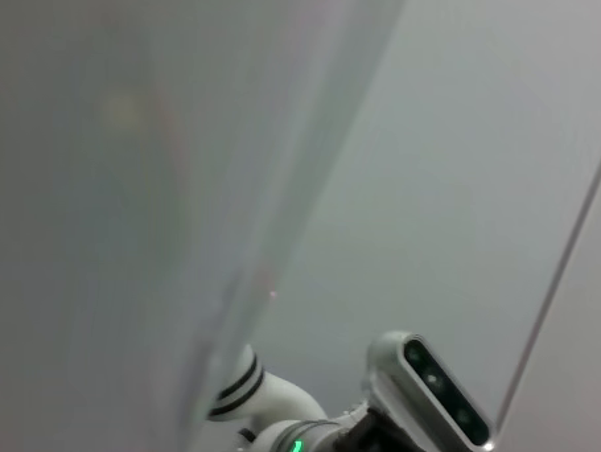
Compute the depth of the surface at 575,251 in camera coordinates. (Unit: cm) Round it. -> That's 74cm.
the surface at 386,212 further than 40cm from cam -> yes
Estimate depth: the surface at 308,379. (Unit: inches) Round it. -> About 29in from the camera.
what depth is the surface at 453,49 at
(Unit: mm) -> Close to 732mm.
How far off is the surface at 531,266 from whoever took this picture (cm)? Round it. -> About 74cm from the camera.
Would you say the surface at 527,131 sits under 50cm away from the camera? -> no
